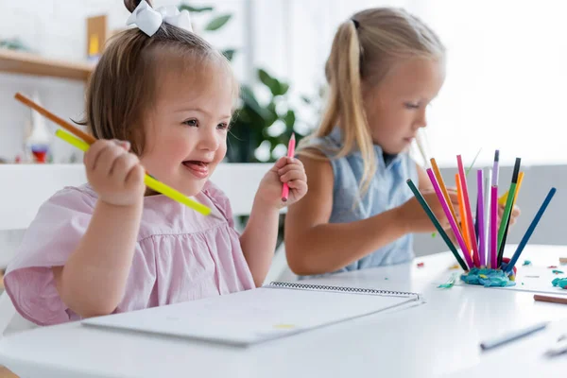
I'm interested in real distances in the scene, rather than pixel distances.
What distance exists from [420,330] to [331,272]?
0.61m

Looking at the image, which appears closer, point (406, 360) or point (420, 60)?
point (406, 360)

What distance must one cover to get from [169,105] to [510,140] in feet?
5.39

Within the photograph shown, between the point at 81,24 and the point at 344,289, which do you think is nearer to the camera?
the point at 344,289

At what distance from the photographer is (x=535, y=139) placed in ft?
6.85

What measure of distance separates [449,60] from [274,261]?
1244mm

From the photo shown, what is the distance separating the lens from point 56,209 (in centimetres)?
67

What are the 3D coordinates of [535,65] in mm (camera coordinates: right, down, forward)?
(804, -394, 2096)

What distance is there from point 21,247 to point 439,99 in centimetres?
189

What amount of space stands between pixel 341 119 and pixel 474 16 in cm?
122

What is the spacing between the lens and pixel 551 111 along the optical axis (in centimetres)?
207

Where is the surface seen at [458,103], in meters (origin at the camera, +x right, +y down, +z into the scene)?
(0.61, -0.30, 2.27)

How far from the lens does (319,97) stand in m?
2.61

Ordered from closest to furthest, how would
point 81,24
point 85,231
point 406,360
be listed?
point 406,360
point 85,231
point 81,24

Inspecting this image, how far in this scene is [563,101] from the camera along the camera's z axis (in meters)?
2.04

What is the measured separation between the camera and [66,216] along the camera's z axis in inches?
26.2

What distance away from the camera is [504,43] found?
2164mm

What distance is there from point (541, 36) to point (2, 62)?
179 cm

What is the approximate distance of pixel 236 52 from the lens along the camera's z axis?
271 cm

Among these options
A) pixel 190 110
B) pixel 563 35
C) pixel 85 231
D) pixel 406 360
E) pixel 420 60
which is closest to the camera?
pixel 406 360

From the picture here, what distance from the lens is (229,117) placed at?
801 mm

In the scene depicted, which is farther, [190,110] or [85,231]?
[190,110]

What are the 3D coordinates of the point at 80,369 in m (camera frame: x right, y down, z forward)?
(-0.12, 0.11, 0.39)
